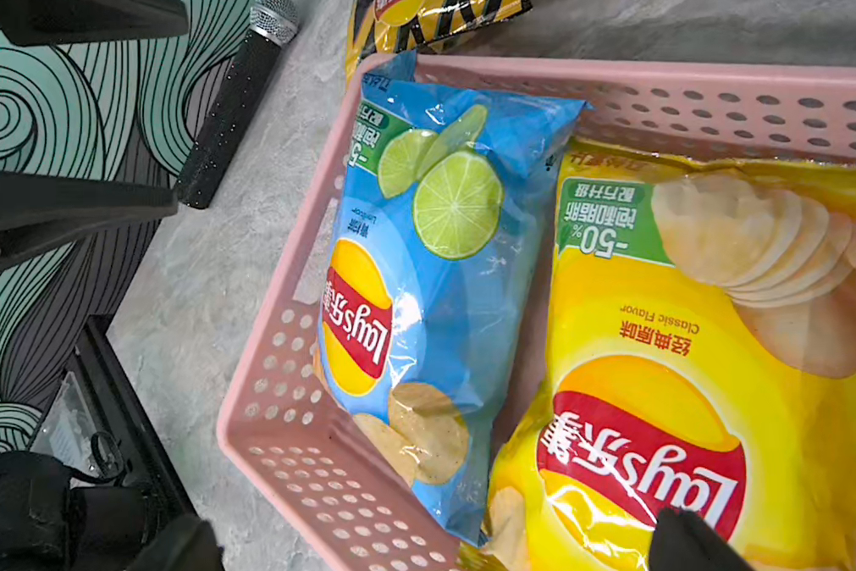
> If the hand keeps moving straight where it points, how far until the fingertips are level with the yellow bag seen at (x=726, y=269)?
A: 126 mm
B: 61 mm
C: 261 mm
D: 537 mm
A
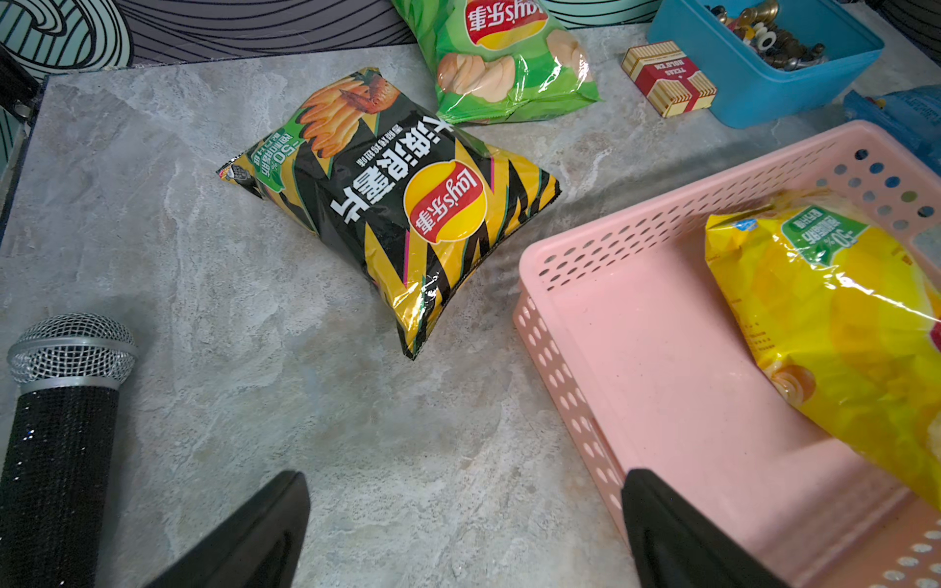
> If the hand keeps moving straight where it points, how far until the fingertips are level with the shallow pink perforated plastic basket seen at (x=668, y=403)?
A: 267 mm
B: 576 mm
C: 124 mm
C
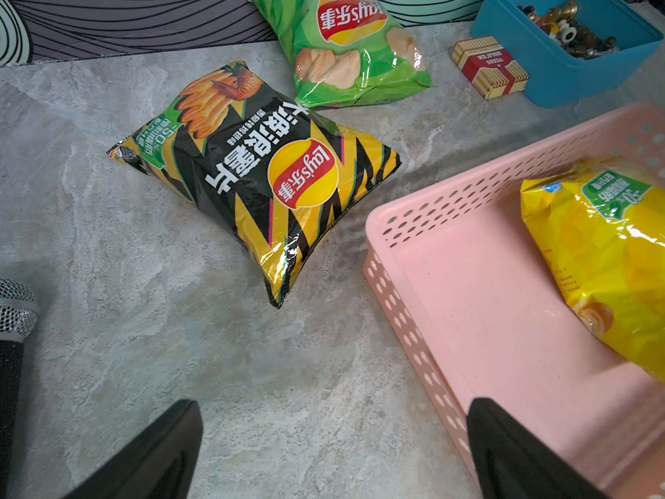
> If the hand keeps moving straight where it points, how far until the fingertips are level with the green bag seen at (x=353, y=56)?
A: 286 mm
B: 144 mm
A
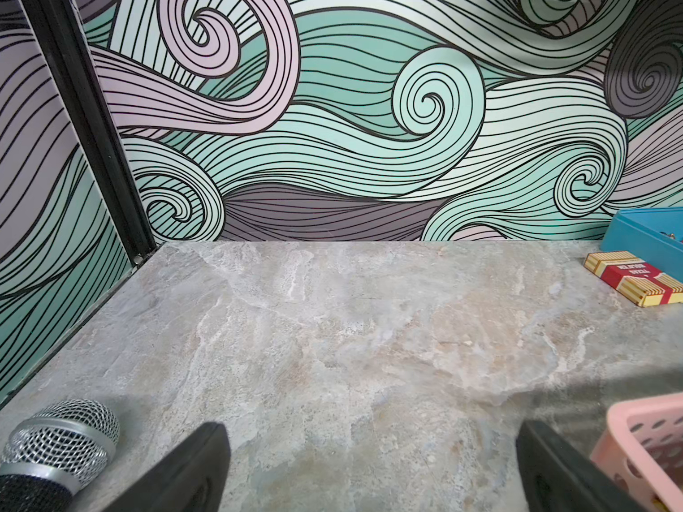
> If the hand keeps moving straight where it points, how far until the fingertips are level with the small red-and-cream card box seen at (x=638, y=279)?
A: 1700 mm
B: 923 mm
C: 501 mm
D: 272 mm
D
